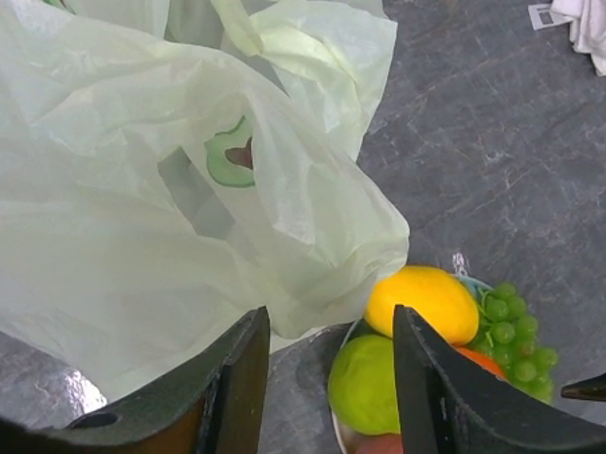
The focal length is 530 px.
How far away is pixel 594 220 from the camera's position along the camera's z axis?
1.764ft

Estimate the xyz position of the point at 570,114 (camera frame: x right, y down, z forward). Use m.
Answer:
(0.286, -0.120, 0.550)

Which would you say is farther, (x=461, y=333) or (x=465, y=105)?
(x=465, y=105)

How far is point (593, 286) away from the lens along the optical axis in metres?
0.53

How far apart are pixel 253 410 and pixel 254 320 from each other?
0.03 metres

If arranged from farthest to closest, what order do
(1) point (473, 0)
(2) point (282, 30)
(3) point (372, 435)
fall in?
(1) point (473, 0)
(3) point (372, 435)
(2) point (282, 30)

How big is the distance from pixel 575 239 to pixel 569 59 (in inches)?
7.77

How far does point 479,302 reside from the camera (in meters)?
0.46

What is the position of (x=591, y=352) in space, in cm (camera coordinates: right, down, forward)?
(29.5, 12.8, 51.3)

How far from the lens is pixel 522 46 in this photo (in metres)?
0.55

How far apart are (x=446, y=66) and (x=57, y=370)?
1.416ft

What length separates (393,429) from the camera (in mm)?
370

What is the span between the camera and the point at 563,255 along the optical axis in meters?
0.52

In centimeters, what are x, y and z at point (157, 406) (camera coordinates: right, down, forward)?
(-2.2, 2.8, 8.1)

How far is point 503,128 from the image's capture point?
1.717 ft

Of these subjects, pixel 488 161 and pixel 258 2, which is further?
pixel 488 161

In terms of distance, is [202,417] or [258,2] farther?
[258,2]

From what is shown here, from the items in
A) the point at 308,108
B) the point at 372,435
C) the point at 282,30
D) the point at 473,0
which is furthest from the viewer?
the point at 473,0

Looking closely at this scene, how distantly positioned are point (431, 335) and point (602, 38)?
0.54 meters

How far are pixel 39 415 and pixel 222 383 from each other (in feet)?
1.15

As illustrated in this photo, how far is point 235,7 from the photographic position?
0.31 metres

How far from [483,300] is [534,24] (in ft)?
1.01

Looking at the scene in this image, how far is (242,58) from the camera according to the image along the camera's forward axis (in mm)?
329
